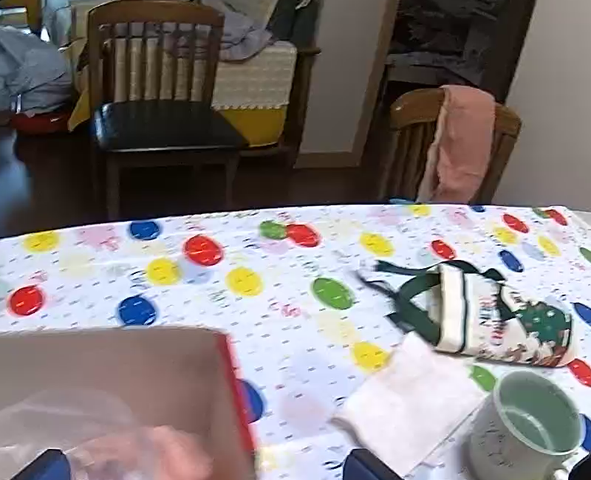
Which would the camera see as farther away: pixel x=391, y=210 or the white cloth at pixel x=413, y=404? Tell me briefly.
The more distant is pixel x=391, y=210.
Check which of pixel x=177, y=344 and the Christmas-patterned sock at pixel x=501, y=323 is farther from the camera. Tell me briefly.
The Christmas-patterned sock at pixel x=501, y=323 is the farther one.
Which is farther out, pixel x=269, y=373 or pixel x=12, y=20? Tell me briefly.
Pixel x=12, y=20, I'd say.
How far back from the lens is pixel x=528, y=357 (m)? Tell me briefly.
It's roughly 0.529 m from the lens.
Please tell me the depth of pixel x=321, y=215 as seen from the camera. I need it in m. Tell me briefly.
Roughly 0.692 m.
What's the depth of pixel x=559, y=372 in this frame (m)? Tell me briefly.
Estimated at 0.543 m.
